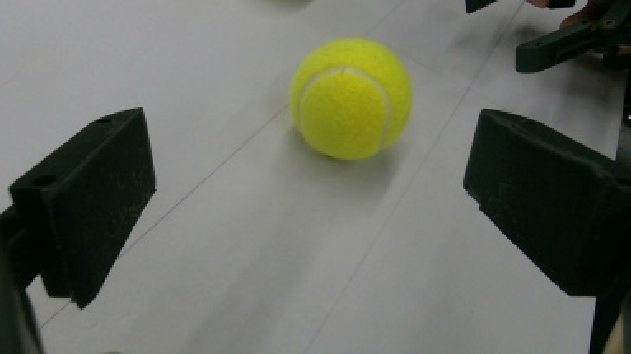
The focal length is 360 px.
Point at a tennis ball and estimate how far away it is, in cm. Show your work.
Position in the image: (351, 97)
Edges: (290, 98), (411, 98)
Size in pixels = 411 - 290 = 121 px
True size ≈ 6.1 cm
Depth = focal length · true size / size in pixels = 360 · 6.1 / 121 = 18.1 cm
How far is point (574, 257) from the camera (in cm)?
6.6
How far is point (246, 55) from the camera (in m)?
0.259
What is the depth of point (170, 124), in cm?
21.2
